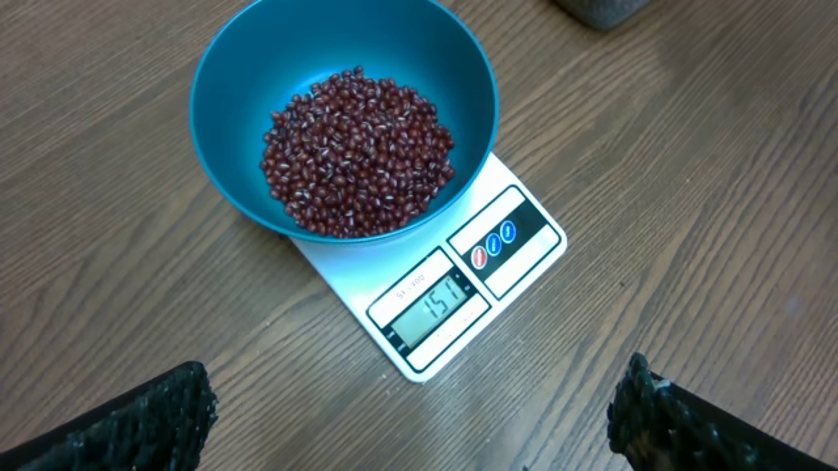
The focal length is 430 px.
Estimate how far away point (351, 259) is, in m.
0.29
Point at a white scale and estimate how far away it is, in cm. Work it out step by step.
Location: (426, 283)
Edges: (354, 314), (517, 180)
Size in pixels = sqrt((517 - 354)^2 + (314 - 180)^2) = 211 px
True size ≈ 15.0 cm
Depth = focal length * true size / size in pixels = 430 * 15.0 / 211 = 30.6 cm
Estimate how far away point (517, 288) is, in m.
0.29
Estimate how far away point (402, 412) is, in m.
0.28
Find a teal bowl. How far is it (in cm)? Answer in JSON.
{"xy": [290, 41], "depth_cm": 27.4}
